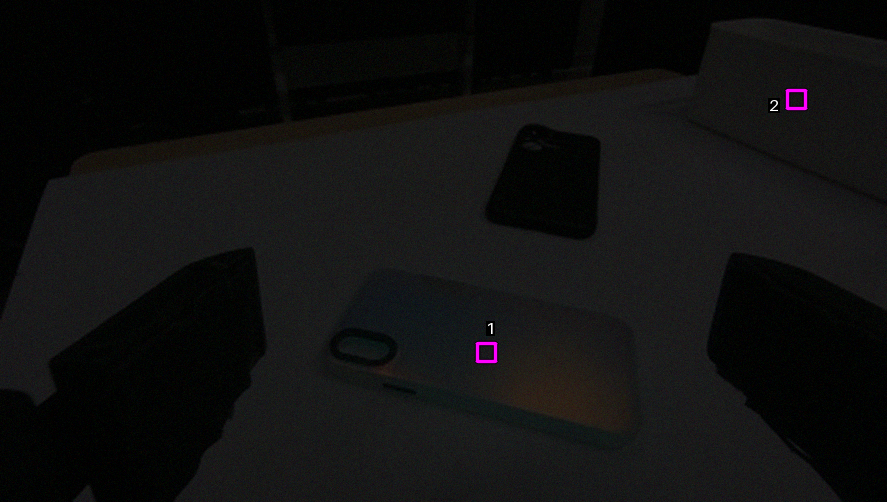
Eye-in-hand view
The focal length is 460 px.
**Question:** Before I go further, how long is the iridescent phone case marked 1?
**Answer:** 146 millimeters

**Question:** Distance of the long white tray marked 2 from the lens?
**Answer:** 391 millimeters

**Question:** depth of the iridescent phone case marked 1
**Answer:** 219 millimeters

